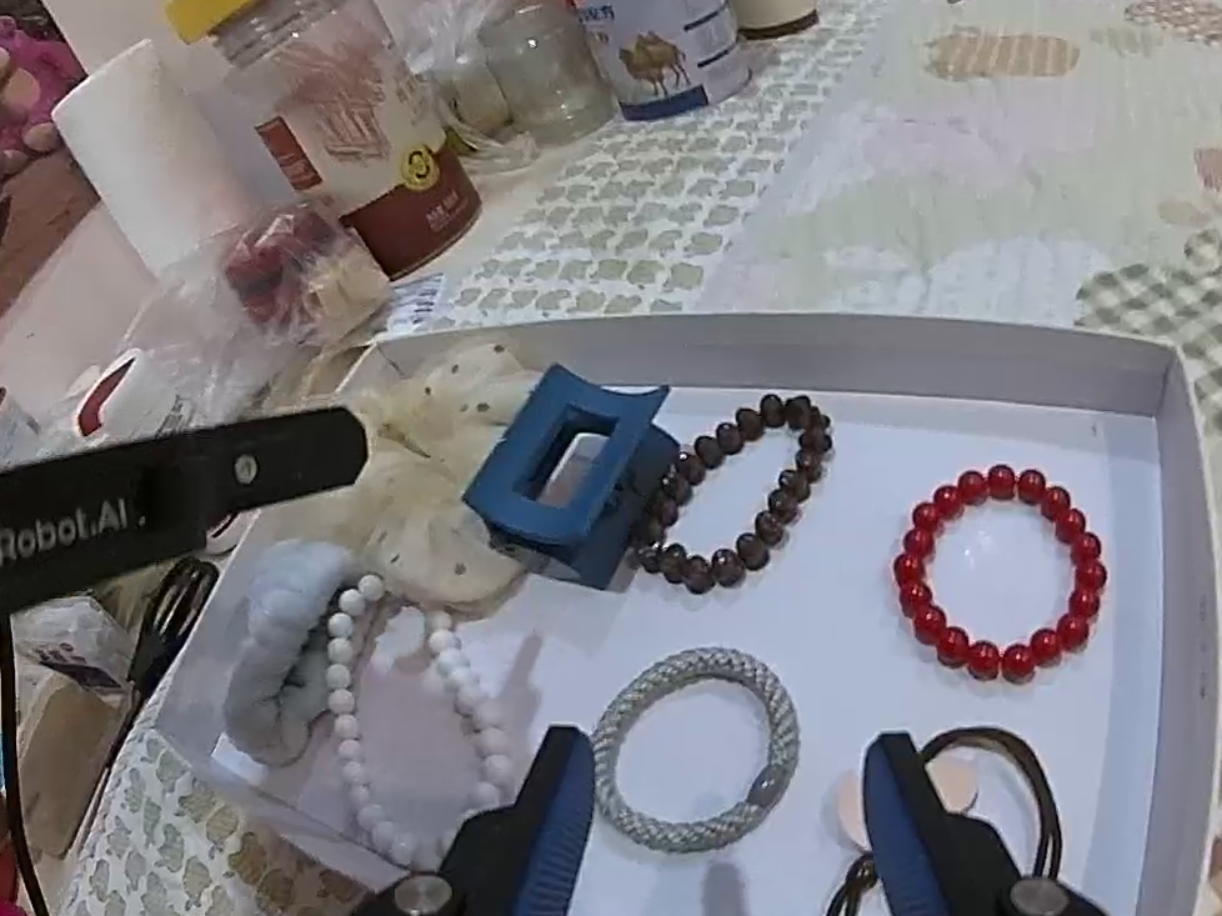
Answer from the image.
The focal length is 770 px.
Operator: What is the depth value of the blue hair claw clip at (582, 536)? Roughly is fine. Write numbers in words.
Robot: Two hundred twenty-four millimetres
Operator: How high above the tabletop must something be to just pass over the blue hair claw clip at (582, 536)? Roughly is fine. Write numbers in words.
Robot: Thirty-nine millimetres
